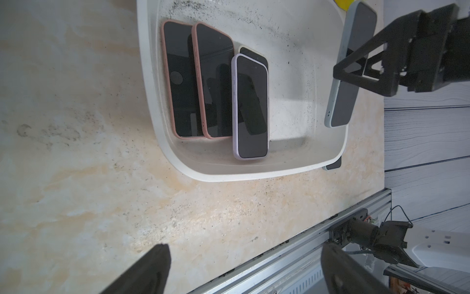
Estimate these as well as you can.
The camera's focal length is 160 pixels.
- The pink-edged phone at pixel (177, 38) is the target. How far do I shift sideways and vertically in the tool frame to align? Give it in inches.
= 3.1 to the left, then 4.6 up
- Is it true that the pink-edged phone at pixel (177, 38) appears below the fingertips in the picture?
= no
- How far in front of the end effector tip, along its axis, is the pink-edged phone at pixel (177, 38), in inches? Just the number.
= 7.4
